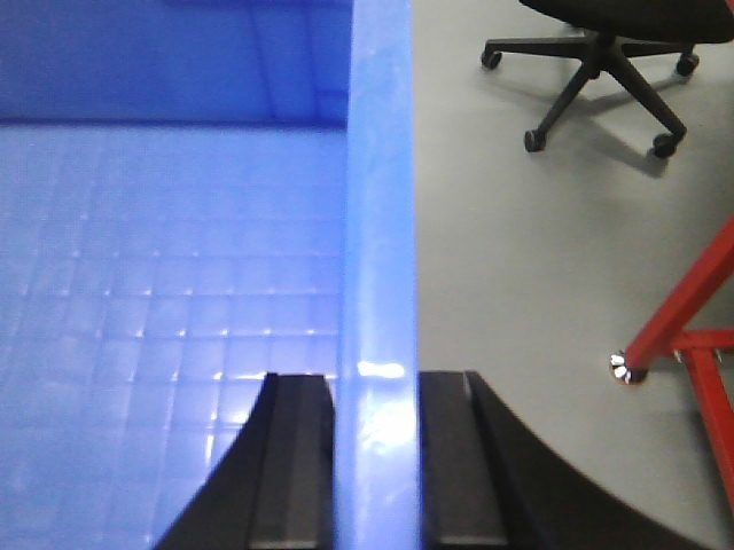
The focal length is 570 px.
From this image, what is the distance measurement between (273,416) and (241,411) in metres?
0.191

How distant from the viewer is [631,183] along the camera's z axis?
1489 millimetres

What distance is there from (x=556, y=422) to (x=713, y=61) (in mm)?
1261

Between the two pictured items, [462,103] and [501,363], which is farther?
[462,103]

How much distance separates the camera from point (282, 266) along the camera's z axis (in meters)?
0.297

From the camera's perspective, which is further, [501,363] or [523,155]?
[523,155]

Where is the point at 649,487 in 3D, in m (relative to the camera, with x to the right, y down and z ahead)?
(0.559, 0.447, 1.116)

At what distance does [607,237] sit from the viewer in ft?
4.618

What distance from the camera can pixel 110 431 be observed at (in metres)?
0.260

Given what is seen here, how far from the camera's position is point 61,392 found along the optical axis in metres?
0.275

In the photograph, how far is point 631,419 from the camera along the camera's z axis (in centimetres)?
117.9

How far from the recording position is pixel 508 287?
1348mm

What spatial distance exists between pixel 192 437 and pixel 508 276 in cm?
118.1

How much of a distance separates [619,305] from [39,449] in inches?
50.30

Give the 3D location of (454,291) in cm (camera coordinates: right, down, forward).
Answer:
(21.7, 7.7, 135.6)

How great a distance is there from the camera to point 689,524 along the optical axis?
108.8cm

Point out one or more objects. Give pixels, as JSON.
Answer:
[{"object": "red metal frame leg", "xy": [682, 321]}]

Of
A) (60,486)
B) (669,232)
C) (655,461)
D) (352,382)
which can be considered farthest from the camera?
(669,232)
